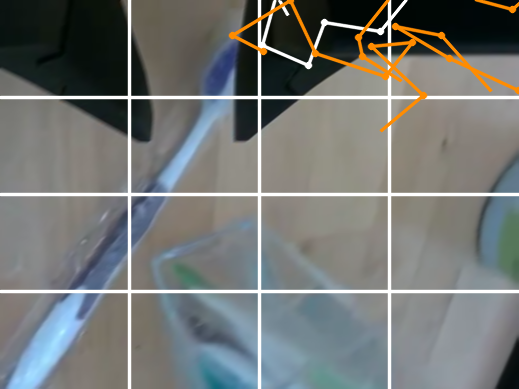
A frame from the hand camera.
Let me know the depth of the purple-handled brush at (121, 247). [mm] 139 mm
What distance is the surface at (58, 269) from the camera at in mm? 131 mm
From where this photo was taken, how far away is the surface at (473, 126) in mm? 209 mm
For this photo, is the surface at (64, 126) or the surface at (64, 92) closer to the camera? the surface at (64, 92)
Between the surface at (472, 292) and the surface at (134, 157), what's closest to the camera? the surface at (134, 157)
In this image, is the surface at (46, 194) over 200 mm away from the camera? no
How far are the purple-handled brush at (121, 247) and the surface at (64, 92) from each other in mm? 85 mm
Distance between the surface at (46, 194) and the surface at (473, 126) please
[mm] 221 mm
